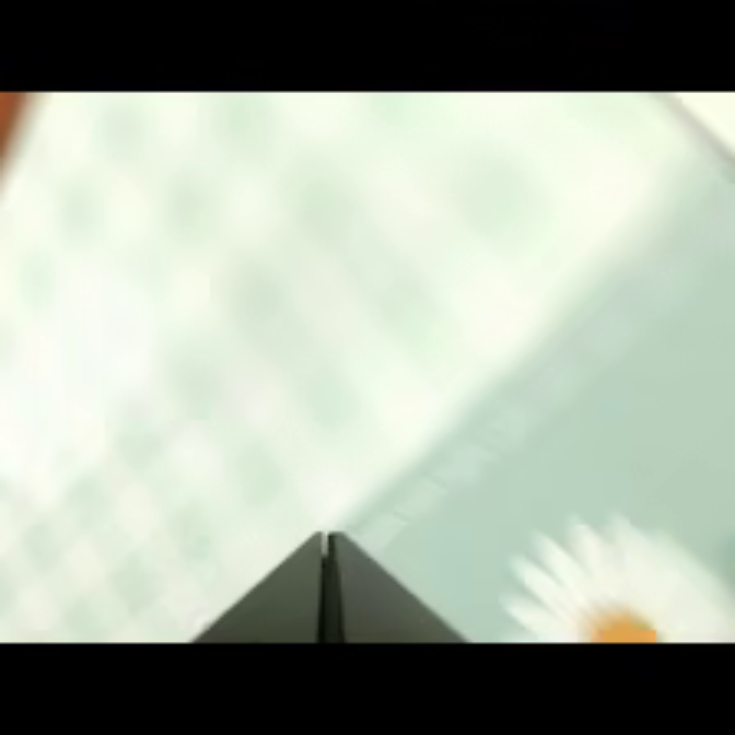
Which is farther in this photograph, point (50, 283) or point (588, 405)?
point (50, 283)

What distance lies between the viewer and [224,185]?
0.50 metres

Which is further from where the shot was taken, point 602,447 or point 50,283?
point 50,283

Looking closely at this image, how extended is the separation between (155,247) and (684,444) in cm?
36.4

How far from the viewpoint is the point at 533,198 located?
395 millimetres

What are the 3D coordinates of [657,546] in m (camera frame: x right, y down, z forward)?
(0.170, 0.069, 0.378)

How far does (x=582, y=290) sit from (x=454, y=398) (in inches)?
3.59

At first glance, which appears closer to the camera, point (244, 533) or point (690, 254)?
point (690, 254)

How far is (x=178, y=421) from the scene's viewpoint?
1.793 feet

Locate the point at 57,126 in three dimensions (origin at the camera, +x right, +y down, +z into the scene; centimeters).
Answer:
(-19.6, -21.2, 56.5)

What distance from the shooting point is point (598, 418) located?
39.1cm

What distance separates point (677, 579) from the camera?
0.37m

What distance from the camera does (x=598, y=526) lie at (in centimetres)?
39.4

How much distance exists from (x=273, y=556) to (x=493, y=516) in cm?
15.9

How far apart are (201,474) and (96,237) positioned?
0.20 metres

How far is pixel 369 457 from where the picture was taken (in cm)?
46.5

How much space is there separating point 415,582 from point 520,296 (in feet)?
0.59

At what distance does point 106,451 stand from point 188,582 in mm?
124

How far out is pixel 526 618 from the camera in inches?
16.42

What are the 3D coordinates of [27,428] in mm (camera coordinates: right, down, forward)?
(-247, 17, 638)

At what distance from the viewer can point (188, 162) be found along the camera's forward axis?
0.51 meters
